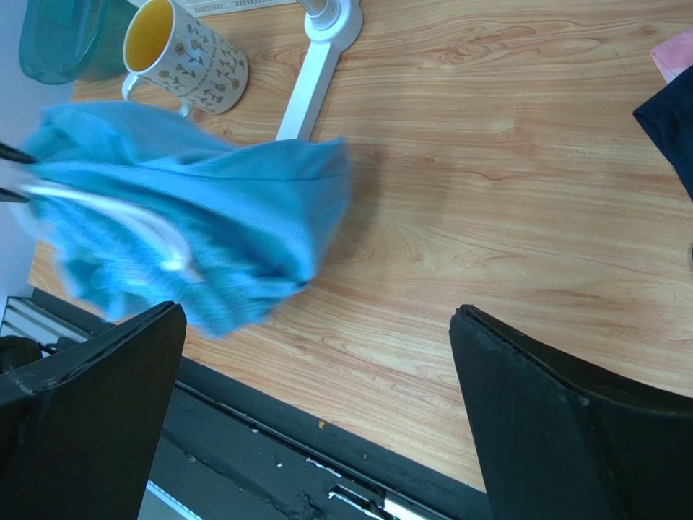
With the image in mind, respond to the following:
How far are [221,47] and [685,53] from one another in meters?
0.429

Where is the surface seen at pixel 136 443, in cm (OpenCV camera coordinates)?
(-5.2, 4.6, 11.1)

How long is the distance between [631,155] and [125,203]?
1.164 ft

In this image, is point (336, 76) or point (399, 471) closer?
point (399, 471)

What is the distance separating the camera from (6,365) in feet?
1.682

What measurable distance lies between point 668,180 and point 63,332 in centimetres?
77.5

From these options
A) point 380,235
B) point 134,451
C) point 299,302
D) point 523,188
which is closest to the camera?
point 134,451

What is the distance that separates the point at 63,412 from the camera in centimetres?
7.9

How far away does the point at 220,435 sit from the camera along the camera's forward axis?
506 mm

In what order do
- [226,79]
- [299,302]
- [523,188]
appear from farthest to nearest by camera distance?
[226,79]
[299,302]
[523,188]

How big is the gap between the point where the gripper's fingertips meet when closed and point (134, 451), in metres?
0.064

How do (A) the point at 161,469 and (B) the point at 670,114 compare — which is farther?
(A) the point at 161,469

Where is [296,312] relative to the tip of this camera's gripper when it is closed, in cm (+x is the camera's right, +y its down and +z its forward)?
(-4.2, 3.7, 33.0)

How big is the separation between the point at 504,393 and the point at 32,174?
0.983ft

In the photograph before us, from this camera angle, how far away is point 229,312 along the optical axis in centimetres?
36.2

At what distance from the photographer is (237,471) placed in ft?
1.591

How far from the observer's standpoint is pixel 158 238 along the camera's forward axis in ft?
0.981

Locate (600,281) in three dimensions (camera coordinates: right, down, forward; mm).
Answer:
(183, 15, 349)

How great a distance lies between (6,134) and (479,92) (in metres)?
0.768

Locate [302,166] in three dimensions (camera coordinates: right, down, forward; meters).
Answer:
(-0.033, -0.069, 0.341)

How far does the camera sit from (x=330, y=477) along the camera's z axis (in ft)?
1.424

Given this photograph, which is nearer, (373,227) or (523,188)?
(523,188)

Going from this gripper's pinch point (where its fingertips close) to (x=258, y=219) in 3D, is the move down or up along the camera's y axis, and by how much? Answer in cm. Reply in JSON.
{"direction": "up", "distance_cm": 4.5}

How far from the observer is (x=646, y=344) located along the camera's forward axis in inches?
13.02

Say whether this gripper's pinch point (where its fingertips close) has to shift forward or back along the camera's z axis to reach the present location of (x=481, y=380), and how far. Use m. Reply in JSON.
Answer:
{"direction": "back", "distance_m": 0.029}

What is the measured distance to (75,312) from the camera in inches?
27.24

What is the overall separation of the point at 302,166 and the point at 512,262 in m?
0.183
